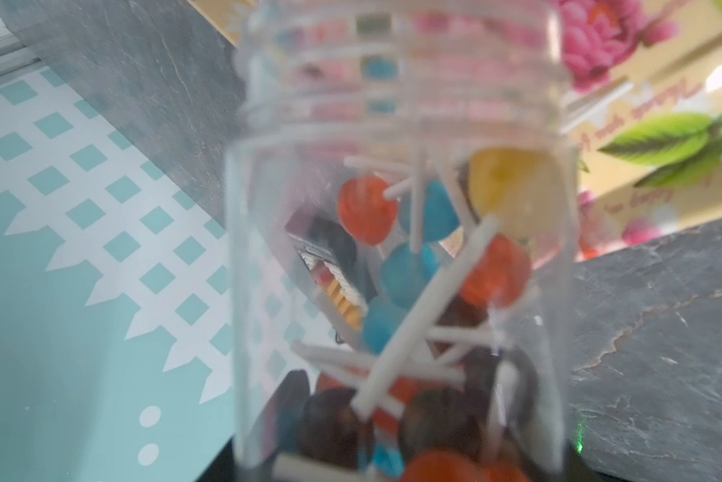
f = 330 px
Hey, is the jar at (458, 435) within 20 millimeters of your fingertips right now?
No
